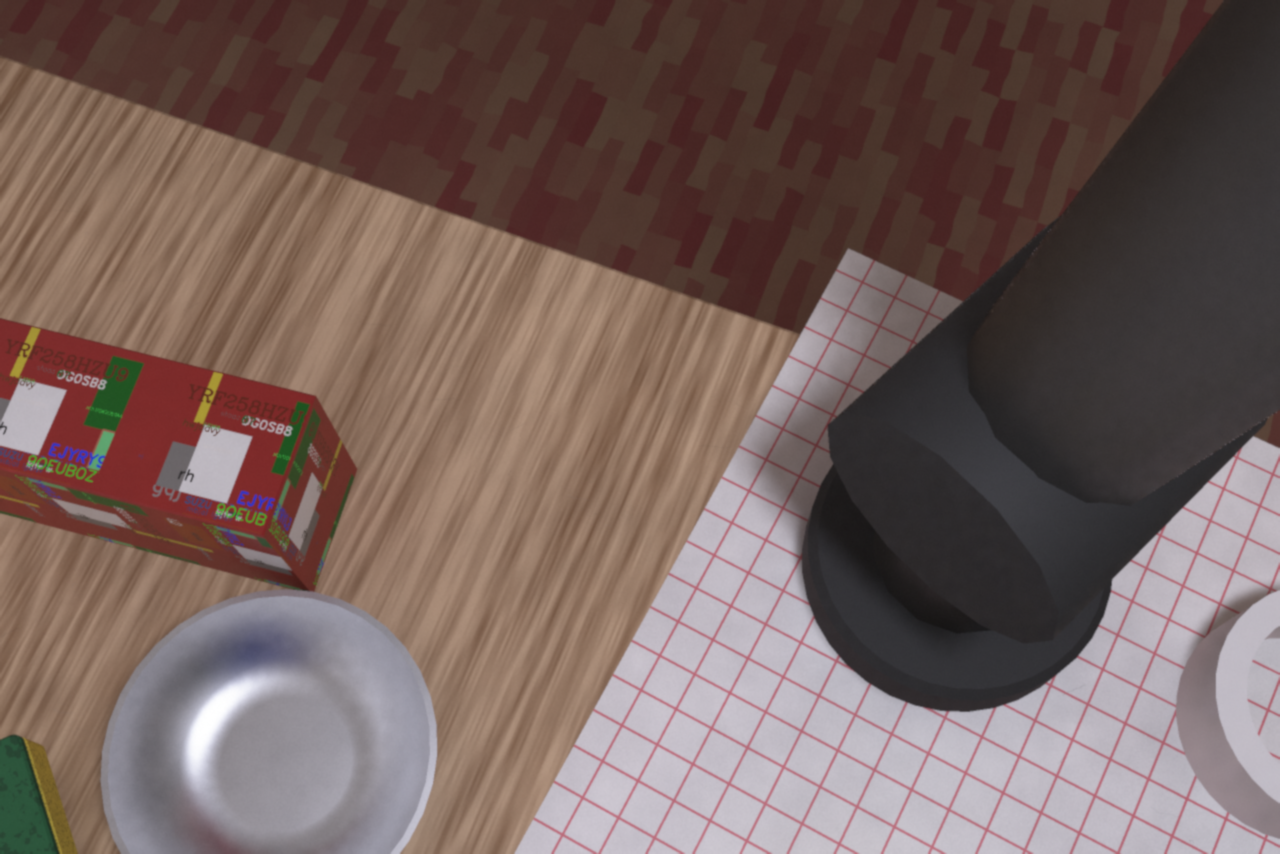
When the spot at x=1072, y=31 and the spot at x=48, y=470 are compared by camera distance, the farther is the spot at x=1072, y=31.
The camera's distance to the bowl at x=271, y=734 comes out to 63.2 centimeters.
The spot at x=48, y=470 lies at a distance from the bowl at x=271, y=734 of about 14.8 centimeters.
